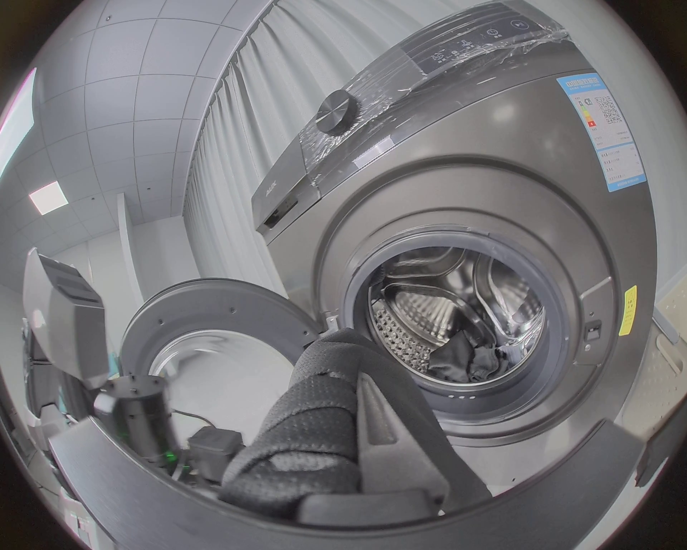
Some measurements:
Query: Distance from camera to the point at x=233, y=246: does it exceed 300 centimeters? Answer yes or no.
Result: no
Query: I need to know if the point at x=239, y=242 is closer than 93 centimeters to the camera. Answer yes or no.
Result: no
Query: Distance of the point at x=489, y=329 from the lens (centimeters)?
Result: 41.8 centimeters
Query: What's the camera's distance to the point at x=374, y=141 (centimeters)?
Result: 17.7 centimeters
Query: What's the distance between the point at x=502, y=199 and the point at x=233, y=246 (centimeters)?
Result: 198.6 centimeters
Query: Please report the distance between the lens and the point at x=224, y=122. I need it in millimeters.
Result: 1286 millimeters
